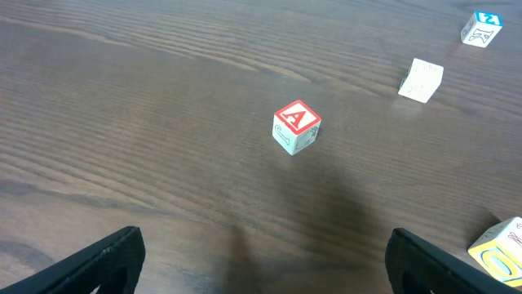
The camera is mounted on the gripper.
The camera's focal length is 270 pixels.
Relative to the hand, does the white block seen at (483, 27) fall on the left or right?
right
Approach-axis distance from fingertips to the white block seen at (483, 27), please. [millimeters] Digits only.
290
